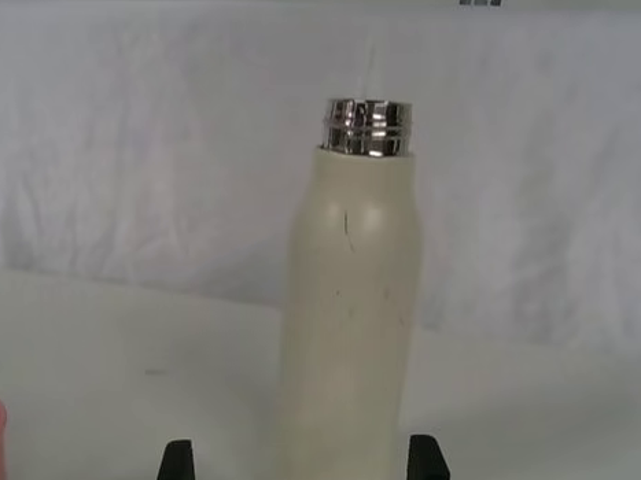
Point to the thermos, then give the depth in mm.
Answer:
<350, 332>, 249 mm
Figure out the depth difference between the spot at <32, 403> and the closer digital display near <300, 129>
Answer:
no digital display in this image
